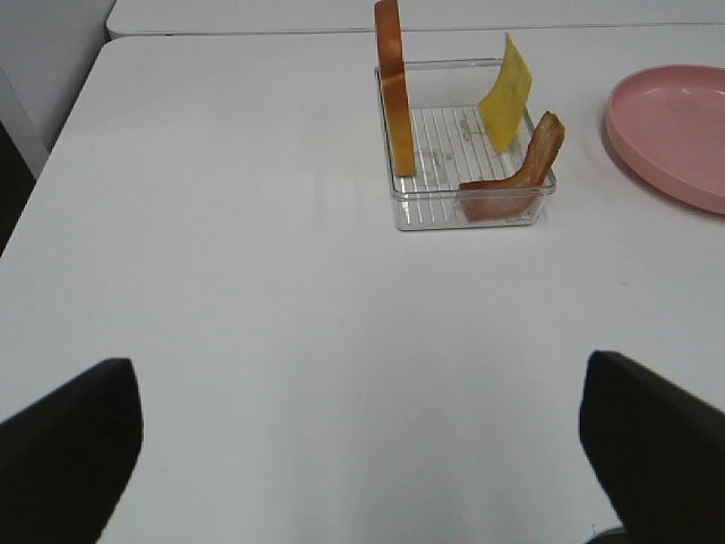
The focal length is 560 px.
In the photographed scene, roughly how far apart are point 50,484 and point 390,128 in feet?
1.391

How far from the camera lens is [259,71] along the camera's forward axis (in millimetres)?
642

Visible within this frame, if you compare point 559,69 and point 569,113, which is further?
point 559,69

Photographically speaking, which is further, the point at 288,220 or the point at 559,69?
the point at 559,69

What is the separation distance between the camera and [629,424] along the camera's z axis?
0.103 meters

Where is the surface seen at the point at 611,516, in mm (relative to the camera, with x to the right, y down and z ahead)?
(148, 159, 334)

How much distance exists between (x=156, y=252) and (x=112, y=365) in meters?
0.378

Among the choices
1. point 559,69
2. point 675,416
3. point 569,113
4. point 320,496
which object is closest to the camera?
point 675,416

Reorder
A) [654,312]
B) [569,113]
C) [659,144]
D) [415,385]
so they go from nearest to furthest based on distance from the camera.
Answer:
[415,385], [654,312], [659,144], [569,113]

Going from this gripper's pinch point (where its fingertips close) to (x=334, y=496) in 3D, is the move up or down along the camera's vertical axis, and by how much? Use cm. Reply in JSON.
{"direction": "down", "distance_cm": 12.0}

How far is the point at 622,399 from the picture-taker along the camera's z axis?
105mm

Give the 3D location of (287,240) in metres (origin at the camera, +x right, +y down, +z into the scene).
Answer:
(-0.062, -0.005, 0.476)

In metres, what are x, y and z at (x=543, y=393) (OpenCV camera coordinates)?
(0.125, 0.100, 0.384)

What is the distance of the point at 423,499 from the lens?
13.37 inches

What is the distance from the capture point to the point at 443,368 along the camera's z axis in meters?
0.397

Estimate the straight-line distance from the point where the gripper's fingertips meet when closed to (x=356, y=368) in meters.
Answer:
0.281

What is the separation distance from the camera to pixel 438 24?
0.707m

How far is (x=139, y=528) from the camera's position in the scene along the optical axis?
0.330 m

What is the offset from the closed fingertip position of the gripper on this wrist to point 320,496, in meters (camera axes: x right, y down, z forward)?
(-0.024, 0.120, 0.220)

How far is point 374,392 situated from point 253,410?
8.3cm

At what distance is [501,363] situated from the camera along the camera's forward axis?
399 mm

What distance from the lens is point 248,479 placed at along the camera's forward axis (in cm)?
34.8

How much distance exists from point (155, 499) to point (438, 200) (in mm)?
294

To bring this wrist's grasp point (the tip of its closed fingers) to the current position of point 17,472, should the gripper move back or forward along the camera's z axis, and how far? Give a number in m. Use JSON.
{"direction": "back", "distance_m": 0.041}

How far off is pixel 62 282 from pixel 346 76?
365mm

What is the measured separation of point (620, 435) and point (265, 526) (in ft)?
0.913

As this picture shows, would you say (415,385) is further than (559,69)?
No
